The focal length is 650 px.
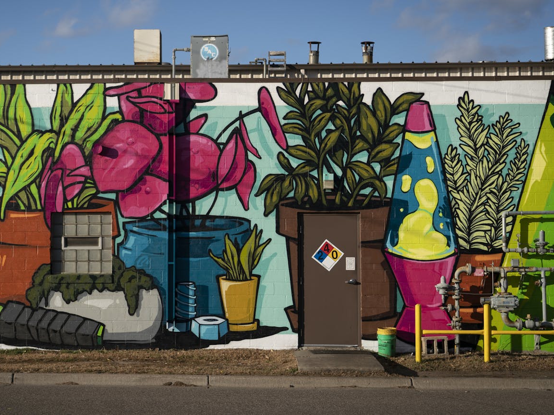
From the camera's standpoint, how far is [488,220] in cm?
1178

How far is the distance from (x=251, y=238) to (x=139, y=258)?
2.04 meters

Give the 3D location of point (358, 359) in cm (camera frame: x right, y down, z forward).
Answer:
(126, 237, 1014)

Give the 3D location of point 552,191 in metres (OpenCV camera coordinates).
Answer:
(4.92, -0.29, 11.79)

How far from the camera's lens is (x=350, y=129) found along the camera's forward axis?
11.8 m

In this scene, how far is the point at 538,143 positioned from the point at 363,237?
3568mm

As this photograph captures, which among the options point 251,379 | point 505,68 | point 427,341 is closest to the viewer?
point 251,379

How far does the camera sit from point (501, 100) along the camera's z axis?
11.9 meters

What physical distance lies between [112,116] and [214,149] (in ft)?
6.39

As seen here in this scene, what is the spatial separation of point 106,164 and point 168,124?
134 centimetres

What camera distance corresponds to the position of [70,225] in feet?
38.5

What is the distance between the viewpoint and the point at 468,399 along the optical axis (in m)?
8.44

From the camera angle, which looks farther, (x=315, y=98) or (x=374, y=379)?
(x=315, y=98)

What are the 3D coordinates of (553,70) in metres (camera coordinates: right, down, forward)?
(5.99, -2.97, 14.26)

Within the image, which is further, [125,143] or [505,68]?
[505,68]

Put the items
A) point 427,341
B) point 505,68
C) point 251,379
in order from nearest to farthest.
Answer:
point 251,379, point 427,341, point 505,68

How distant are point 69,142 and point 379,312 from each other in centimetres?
637

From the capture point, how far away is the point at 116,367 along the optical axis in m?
9.81

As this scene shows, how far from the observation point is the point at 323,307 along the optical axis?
1175 centimetres

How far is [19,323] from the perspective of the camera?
11.5m

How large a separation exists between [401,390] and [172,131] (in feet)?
19.6

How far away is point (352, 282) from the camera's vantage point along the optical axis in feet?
38.5

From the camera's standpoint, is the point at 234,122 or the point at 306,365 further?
the point at 234,122
